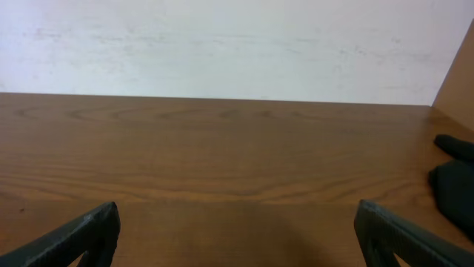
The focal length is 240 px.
**Question:** left or right of the gripper, the dark cloth at pixel 455,182?
A. left
B. right
**Answer:** B

**Question:** How far forward of the tool tip is the dark cloth at pixel 455,182, along the tool axis?
A. 214 mm
B. 102 mm
**Answer:** A

